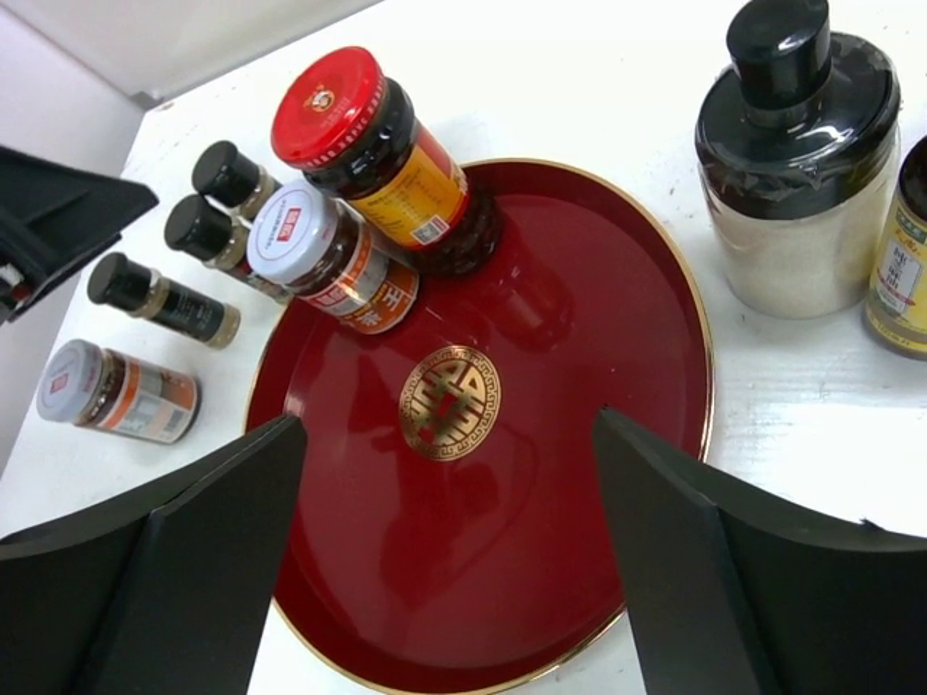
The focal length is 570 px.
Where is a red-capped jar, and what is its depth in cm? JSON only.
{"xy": [349, 129], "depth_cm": 25.3}
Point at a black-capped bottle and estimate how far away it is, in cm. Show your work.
Pixel: (126, 285)
Opposite edges: (156, 323), (172, 281)
Size in pixels = sqrt((172 - 156)^2 + (323 - 281)^2) = 45 px
Physical size ≈ 3.4 cm
Depth = focal length * physical size / size in pixels = 570 * 3.4 / 45 = 43.1 cm
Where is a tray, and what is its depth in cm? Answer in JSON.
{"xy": [449, 568], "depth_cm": 30.0}
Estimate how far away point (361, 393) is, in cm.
37.6
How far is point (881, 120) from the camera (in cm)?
16.4
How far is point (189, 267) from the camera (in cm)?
55.2
